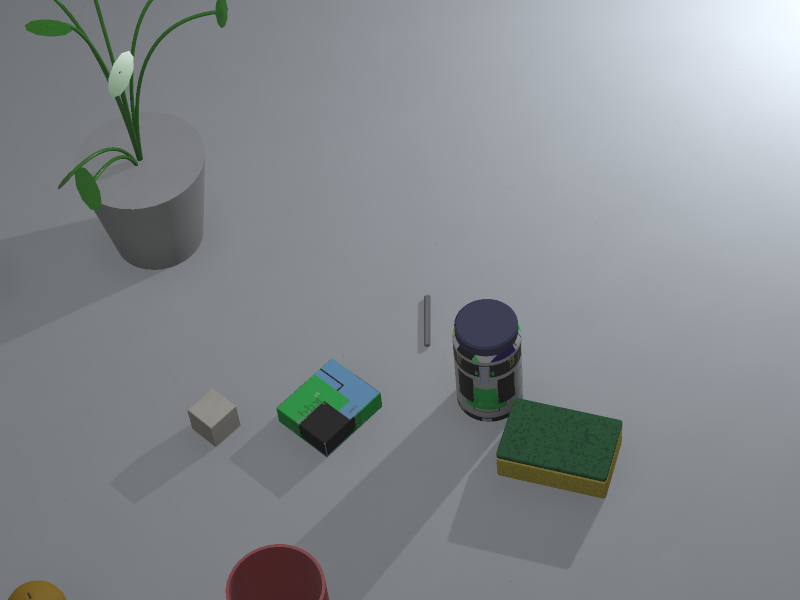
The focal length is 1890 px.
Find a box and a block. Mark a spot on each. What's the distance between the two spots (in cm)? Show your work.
Box: pixel (329, 407), depth ≈ 193.3 cm
Block: pixel (213, 417), depth ≈ 192.3 cm
Gap in the image plane ≈ 11.8 cm
Depth gap = 193.3 - 192.3 = 1.0 cm
Total distance = sqrt(gap in the image plane^2 + depth gap^2) = sqrt(11.8^2 + 1.0^2) = 11.8 cm
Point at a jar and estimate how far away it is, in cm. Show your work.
Location: (487, 359)
Edges: (454, 363), (521, 357)
Span in pixels = sqrt((521 - 454)^2 + (363 - 357)^2) = 67 px
Real span ≈ 6.7 cm
Distance from the camera = focal length * real span / span in pixels = 1890 * 6.7 / 67 = 189.0 cm
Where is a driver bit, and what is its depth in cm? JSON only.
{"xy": [427, 320], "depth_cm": 201.9}
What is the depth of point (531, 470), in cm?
187.1
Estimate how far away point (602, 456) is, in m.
1.860
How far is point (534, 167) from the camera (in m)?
2.151
